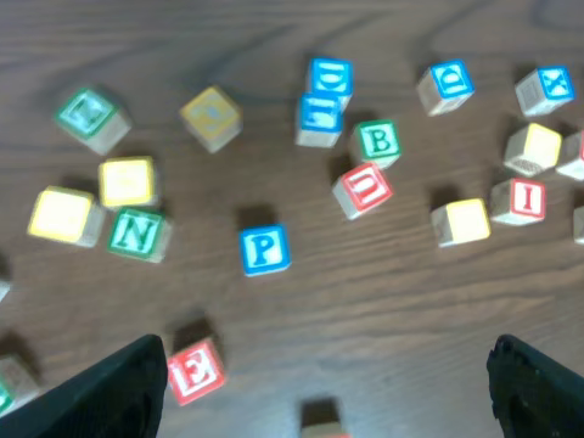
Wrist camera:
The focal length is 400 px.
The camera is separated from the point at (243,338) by 0.291 m.
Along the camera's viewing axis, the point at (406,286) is 0.309 m out.
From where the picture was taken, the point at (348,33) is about 0.347 m away.
